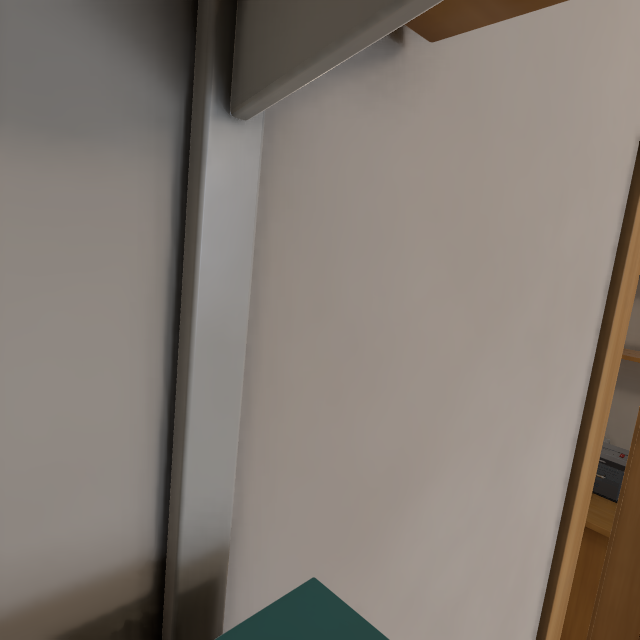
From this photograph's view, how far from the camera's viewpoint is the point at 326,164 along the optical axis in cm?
19.8

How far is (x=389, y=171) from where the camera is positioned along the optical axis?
0.23m

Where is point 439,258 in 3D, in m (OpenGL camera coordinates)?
(0.073, 0.038, -0.271)

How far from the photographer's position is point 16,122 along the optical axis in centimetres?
12.2

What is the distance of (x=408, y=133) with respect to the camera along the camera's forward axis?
0.23 meters

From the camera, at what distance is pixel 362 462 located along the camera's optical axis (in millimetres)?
258

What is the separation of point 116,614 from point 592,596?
89.70 inches

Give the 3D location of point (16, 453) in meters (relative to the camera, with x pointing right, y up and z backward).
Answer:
(-0.094, -0.041, -0.137)

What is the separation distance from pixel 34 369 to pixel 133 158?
73 millimetres

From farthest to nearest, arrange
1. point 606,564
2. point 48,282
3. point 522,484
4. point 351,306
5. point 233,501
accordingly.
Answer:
point 606,564, point 522,484, point 351,306, point 233,501, point 48,282

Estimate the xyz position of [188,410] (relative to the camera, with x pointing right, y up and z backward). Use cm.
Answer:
(-4.8, -3.3, -16.2)

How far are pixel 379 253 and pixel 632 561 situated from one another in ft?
5.64

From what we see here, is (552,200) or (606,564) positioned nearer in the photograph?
(552,200)

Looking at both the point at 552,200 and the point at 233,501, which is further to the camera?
the point at 552,200

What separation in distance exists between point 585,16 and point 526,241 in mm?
178

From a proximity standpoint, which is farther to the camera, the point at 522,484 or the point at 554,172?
the point at 522,484

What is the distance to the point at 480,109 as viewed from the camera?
27.1 centimetres

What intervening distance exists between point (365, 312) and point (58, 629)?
18.0 cm

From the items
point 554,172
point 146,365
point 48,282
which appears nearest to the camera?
point 48,282

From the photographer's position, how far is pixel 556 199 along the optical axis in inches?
14.54

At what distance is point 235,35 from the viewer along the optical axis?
14.5cm

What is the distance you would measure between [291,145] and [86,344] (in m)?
0.11

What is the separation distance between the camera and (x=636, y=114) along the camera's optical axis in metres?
0.46
